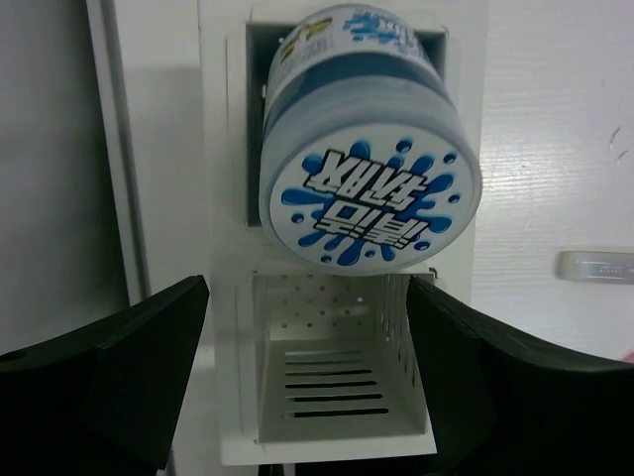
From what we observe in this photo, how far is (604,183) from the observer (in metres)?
0.291

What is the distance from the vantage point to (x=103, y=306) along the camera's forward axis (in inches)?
13.37

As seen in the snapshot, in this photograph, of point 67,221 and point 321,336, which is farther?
point 67,221

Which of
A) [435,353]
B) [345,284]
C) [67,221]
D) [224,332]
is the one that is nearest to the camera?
[435,353]

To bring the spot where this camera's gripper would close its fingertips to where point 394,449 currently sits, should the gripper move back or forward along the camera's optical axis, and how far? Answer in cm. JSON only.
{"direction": "forward", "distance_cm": 2.1}

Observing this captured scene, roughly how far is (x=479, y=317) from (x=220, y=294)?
3.75 inches

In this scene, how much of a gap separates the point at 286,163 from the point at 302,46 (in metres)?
0.047

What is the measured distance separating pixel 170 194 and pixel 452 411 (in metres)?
0.232

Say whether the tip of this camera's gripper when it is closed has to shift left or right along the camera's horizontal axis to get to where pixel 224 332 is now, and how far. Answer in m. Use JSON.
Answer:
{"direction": "left", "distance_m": 0.032}

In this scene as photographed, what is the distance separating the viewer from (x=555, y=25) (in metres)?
0.268

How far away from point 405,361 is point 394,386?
0.062 ft

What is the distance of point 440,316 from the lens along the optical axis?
10.9 centimetres

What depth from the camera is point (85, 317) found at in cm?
32.8

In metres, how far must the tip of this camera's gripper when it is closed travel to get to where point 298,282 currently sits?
0.111

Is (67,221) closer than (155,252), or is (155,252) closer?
(155,252)

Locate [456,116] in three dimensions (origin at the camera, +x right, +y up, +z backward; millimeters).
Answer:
(37, 33, -104)

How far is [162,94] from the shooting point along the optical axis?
25.8cm

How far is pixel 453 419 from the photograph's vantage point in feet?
0.326

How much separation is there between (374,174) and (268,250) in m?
0.063

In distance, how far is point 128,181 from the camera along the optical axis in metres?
0.281

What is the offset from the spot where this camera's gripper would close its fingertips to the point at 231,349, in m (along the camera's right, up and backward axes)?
(-0.029, -0.026, -0.006)

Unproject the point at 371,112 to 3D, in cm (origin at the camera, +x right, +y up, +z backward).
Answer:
(1.2, 3.0, -9.3)

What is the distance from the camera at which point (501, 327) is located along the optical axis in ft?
0.306

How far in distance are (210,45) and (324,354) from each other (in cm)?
18.3

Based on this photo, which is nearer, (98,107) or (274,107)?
(274,107)

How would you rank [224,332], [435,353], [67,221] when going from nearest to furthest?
[435,353], [224,332], [67,221]

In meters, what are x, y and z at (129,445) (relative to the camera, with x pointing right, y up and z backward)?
(-0.045, -0.049, -0.091)
